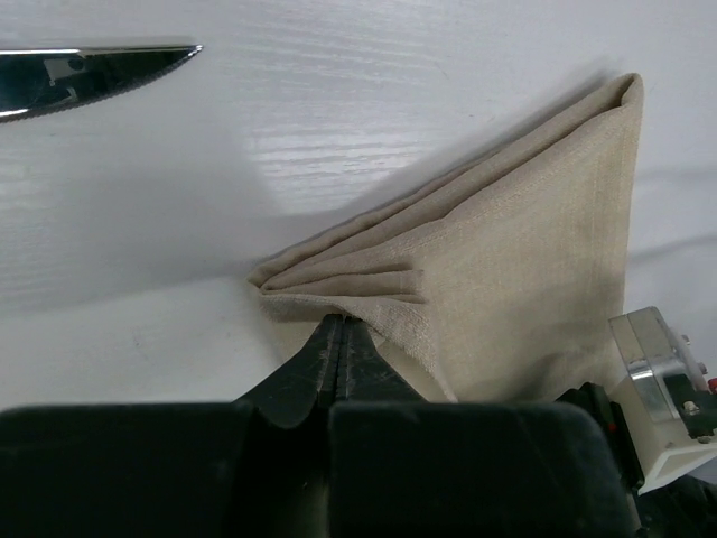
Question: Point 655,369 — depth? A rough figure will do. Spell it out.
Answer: one hundred ninety-four millimetres

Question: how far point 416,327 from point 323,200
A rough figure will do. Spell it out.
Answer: sixty millimetres

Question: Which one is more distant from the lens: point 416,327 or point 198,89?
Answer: point 416,327

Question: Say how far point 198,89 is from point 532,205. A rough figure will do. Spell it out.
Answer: one hundred forty millimetres

